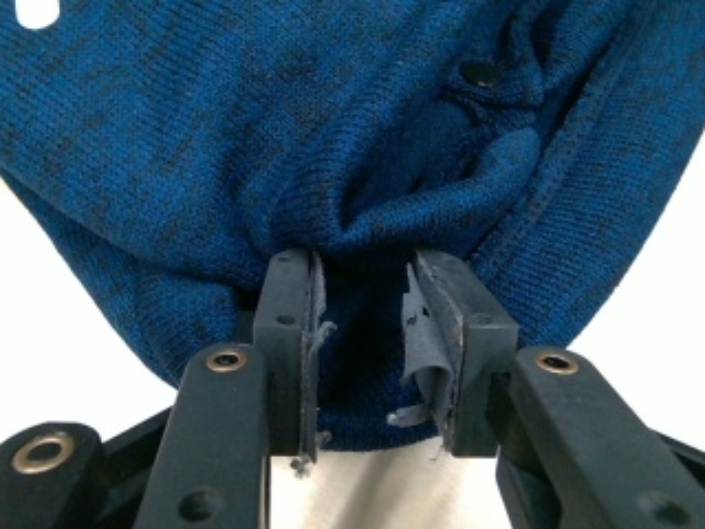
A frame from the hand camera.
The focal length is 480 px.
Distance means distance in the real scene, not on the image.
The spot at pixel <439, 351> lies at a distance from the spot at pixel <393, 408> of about 0.8 inches.
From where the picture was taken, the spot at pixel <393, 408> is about 3.9 inches away.
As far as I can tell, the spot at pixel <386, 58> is 3.9 inches from the camera.
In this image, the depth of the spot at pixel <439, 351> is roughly 3.3 inches.
